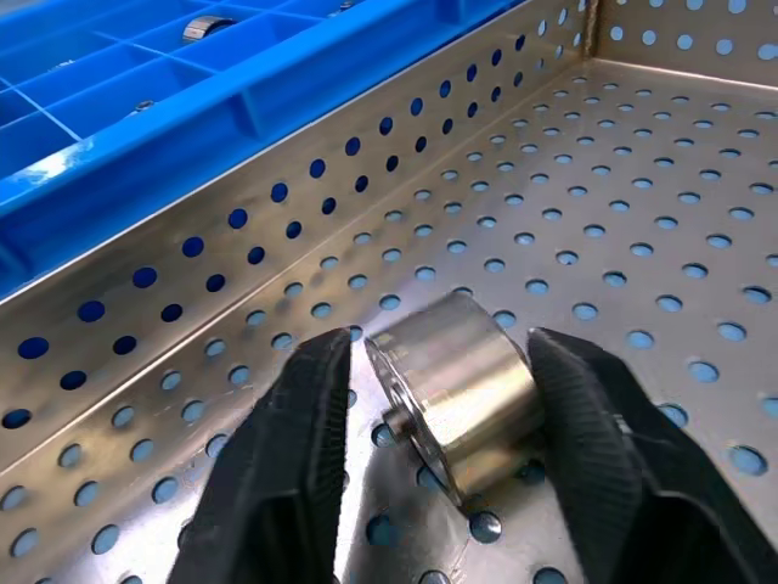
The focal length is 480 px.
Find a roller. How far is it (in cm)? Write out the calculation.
Position in the image: (461, 389)
Edges: (409, 315), (510, 474)
Size in pixels = √((510 - 409)² + (474 - 315)²) = 188 px
Real size ≈ 3.8 cm
Distance = focal length · real size / size in pixels = 480 · 3.8 / 188 = 9.7 cm
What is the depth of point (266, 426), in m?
0.069
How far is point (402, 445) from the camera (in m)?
0.110
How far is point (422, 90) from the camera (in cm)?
16.8
